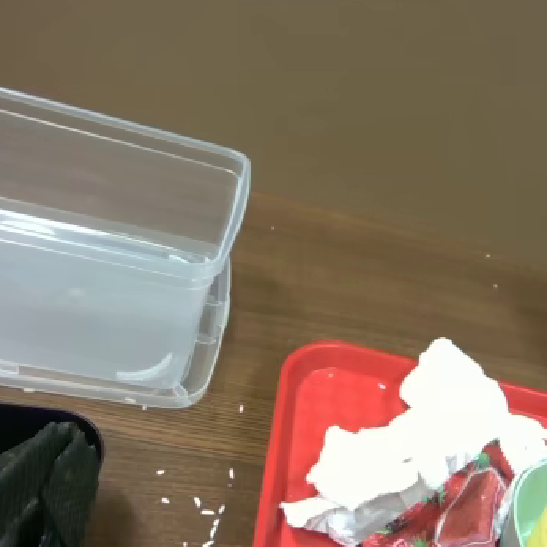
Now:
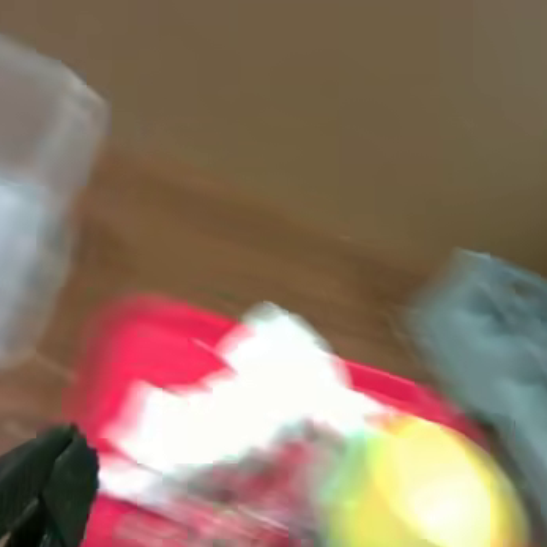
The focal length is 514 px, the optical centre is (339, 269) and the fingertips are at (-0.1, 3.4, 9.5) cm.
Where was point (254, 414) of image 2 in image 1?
[430, 443]
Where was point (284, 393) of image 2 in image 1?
[458, 420]
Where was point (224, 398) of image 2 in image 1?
[400, 431]
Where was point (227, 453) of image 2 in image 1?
[408, 485]
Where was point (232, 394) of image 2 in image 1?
[407, 427]
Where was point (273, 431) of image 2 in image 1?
[450, 460]
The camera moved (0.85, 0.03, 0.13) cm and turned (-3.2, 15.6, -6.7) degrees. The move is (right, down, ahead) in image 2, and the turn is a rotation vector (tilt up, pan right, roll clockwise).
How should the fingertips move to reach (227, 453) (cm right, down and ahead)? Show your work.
In image 1: (408, 485)
Lens distortion: small
Without the rotation = (408, 485) rotated by (3.2, -15.6, 6.7) degrees = (244, 452)
Parallax in x = 244 - 227 = 17 px
Pixels from centre = 244 - 339 = -95 px
Depth = (focal length * move right - pixels from centre * move ahead) / parallax = (514 * 0.85 - (-95) * 0.13) / 17 = (436.9 - (-12.35)) / 17 = 449.25 / 17 = 26.4 cm
Right of the camera = (x - centre x) * depth / focal length = (227 - 339) * 26.4 / 514 = -5.8 cm
Down from the camera = (y - centre y) * depth / focal length = (453 - 269) * 26.4 / 514 = 9.5 cm
Offset = (right, down, depth) - fingertips = (-5.8, 9.5, 26.4) - (-0.1, 3.4, 9.5) = (-5.7, 6.1, 16.9) cm
Between the fingers? no
